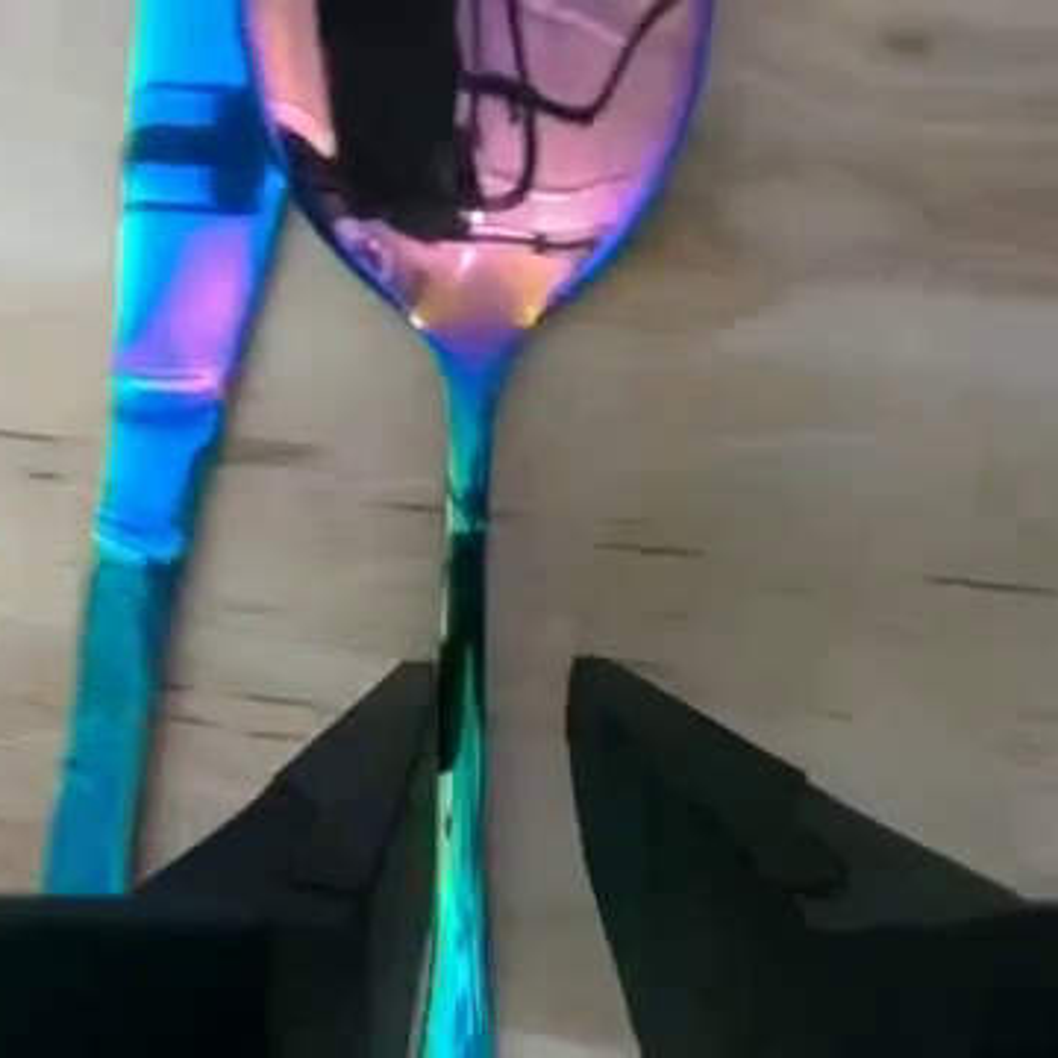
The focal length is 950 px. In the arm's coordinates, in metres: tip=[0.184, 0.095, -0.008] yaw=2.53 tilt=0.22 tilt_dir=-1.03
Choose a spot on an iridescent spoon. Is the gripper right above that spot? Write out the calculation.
Iridescent spoon: pixel (477, 177)
Going straight down, the gripper lands at: (505, 681)
Offset right in the picture ≈ -0.004 m
Offset up in the picture ≈ 0.056 m
Picture right, in the arm's axes = (cos(yaw), sin(yaw)) = (cos(2.53), sin(2.53)) = (-0.819, 0.574)
Picture up, in the arm's axes = (-sin(yaw), cos(yaw)) = (-0.574, -0.819)
Move = offset right × picture right + offset up × picture up = -0.004 × (-0.819, 0.574) + 0.056 × (-0.574, -0.819) = (-0.029, -0.048) m
Goal = tip + move = (0.184, 0.095) + (-0.029, -0.048) = (0.155, 0.047) m
Distance to move = √((-0.029)² + (-0.048)²) = 0.056 m
Lined up (within 0.02 m)? 0.056 ≥ 0.02, so no
